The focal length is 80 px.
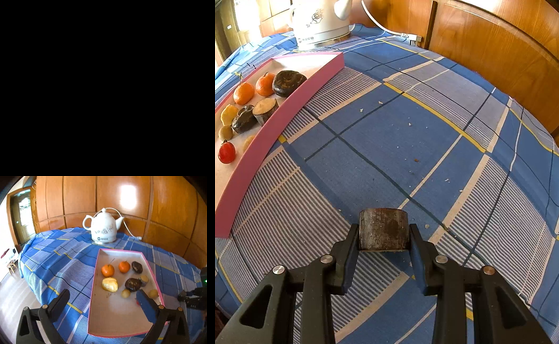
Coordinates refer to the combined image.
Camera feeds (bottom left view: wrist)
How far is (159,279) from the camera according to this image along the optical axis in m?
0.25

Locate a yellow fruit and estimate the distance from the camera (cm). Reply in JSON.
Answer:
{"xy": [110, 284], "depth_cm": 20.5}

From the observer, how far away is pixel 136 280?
0.21 metres

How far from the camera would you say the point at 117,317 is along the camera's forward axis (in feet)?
0.52

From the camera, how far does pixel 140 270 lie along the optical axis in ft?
0.82

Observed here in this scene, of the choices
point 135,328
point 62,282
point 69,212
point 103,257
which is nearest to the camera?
point 135,328

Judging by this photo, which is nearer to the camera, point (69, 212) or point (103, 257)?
point (103, 257)

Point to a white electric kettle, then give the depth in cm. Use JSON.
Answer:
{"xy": [103, 230], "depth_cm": 37.5}

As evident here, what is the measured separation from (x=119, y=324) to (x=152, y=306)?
0.12 metres

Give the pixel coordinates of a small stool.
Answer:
[11,266]

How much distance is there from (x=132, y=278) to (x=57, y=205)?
0.97 meters

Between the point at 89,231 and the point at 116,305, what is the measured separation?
562mm

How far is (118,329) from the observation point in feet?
0.45

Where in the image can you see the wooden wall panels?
(168, 214)

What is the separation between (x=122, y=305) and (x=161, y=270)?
10.00 inches

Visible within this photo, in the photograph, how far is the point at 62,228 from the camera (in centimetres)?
75.5

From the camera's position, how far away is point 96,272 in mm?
260

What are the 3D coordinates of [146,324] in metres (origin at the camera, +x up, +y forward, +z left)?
(-0.146, 0.136, -0.109)

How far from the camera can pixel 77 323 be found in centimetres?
15.4

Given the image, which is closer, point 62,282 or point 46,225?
point 62,282

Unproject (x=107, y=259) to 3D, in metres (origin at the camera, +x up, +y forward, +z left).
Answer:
(0.027, 0.319, -0.018)

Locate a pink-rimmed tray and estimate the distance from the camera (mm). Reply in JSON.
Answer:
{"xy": [96, 266], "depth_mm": 256}
